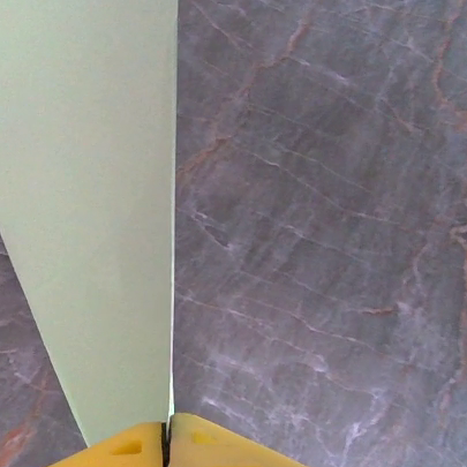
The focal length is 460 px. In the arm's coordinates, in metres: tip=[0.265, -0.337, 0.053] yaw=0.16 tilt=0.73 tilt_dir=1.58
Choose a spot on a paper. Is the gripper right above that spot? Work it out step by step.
Paper: pixel (58, 84)
Spot straight below the gripper: (159, 429)
Error right in the picture ≈ -0.035 m
Error up in the picture ≈ 0.112 m
Picture right, in the arm's axes = (cos(yaw), sin(yaw)) = (cos(0.16), sin(0.16)) = (0.987, 0.159)
Picture up, in the arm's axes = (-sin(yaw), cos(yaw)) = (-0.159, 0.987)
Move = error right · picture right + error up · picture up = -0.035 · (0.987, 0.159) + 0.112 · (-0.159, 0.987) = (-0.052, 0.105) m
Goal = tip + move = (0.265, -0.337) + (-0.052, 0.105) = (0.213, -0.232) m
Distance to move = √((-0.052)² + 0.105²) = 0.117 m
Lined up (within 0.02 m)? 0.117 ≥ 0.02, so no
